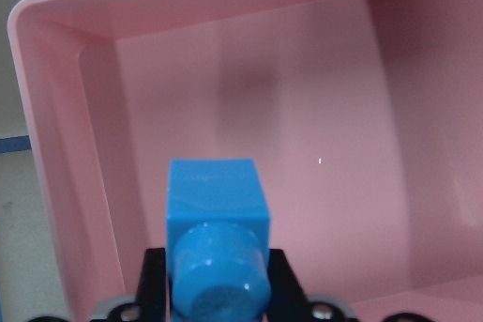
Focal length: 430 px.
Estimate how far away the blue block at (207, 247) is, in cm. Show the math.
Real span ≈ 3.1 cm
Endpoints: (167, 247), (267, 247)
Span in the image = 267 - 167 = 100 px
Distance = focal length * real span / span in the image = 430 * 3.1 / 100 = 13.3 cm
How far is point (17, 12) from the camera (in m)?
0.199
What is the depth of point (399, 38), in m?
0.311
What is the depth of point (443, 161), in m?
0.315
